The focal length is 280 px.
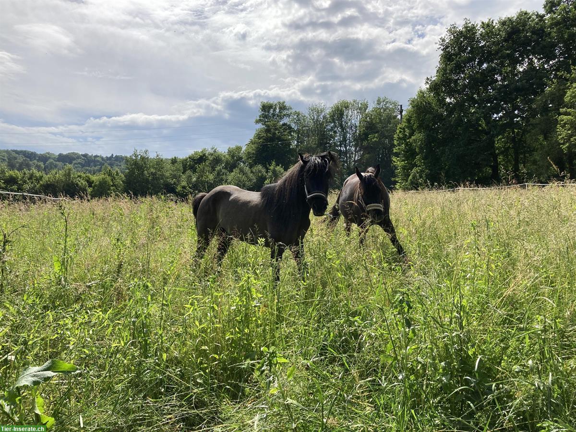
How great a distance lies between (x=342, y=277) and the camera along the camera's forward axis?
2943mm

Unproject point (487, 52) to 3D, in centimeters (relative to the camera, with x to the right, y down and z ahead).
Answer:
(1907, -1563, 2664)

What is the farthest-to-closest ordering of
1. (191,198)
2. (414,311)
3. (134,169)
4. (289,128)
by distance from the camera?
1. (289,128)
2. (134,169)
3. (191,198)
4. (414,311)

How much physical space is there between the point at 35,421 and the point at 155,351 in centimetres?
77

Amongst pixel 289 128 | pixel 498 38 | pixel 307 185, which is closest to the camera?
pixel 307 185

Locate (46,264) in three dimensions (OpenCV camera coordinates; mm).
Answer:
(-3189, 637, 3676)

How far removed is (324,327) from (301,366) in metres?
0.64

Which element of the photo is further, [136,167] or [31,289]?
[136,167]

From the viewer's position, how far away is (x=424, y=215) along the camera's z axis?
648cm

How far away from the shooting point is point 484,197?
23.3ft

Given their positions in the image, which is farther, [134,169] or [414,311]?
[134,169]

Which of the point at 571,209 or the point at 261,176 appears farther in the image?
the point at 261,176

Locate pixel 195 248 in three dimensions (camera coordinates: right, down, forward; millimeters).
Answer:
(-1756, 622, 5266)

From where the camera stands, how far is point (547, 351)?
5.36ft

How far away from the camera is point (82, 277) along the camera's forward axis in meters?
3.45

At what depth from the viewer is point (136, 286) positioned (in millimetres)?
2686

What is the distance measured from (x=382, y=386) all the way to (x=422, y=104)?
33.8 m

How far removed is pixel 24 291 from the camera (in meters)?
2.89

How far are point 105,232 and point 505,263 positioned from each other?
6.86 metres

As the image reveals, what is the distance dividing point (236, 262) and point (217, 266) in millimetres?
352

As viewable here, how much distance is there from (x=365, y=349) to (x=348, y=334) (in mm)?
362

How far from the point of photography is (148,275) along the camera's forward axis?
3465 millimetres

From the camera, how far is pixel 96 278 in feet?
10.9
